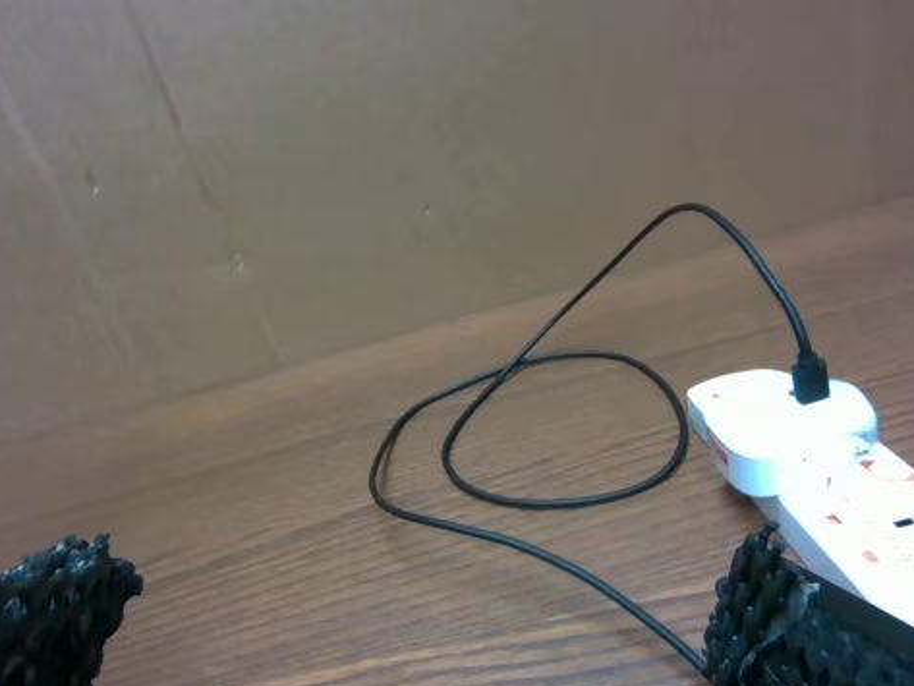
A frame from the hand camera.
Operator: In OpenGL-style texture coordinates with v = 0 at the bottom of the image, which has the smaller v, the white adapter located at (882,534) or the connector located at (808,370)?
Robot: the white adapter
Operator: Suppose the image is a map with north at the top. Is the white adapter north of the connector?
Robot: no
